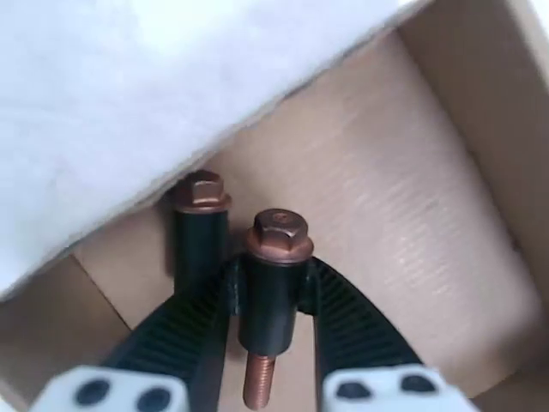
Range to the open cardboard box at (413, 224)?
Around 14.2 cm.
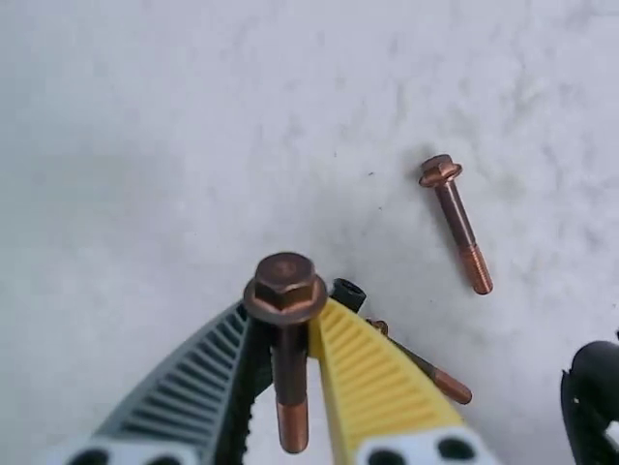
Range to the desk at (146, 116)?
Around 20.6 cm.
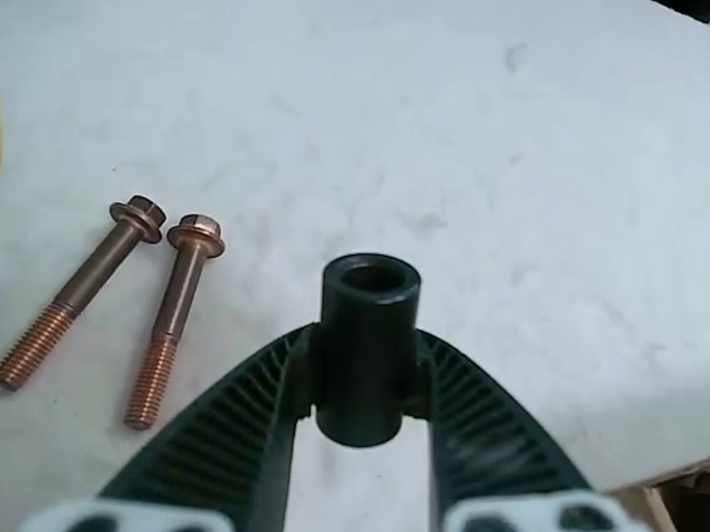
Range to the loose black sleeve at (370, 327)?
Around 11.6 cm.
